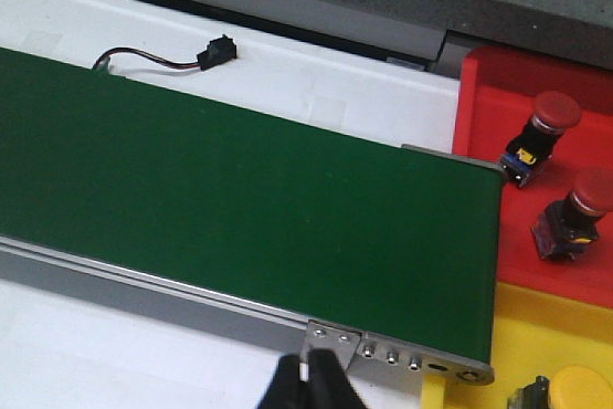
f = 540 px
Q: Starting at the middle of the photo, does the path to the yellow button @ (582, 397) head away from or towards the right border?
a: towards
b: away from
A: a: towards
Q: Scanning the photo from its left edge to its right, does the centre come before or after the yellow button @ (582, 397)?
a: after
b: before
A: b: before
